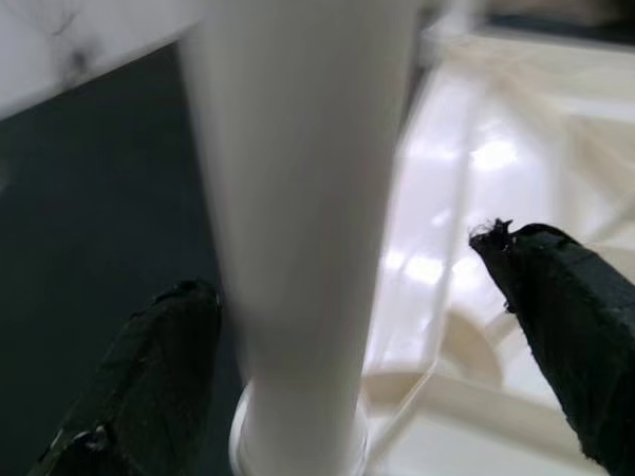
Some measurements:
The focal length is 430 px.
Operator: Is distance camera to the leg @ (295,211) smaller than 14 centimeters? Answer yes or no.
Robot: Yes.
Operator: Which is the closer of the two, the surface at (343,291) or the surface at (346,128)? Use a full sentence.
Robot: In this photo, of the surface at (343,291) and the surface at (346,128), the one closer to the camera is the surface at (346,128).
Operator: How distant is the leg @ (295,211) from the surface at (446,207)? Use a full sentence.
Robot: From the surface at (446,207) to the leg @ (295,211) it is 25.9 centimeters.
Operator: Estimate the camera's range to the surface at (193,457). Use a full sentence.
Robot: From the lens, the surface at (193,457) is about 8.1 centimeters away.
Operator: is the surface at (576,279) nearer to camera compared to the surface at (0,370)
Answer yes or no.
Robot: Yes.
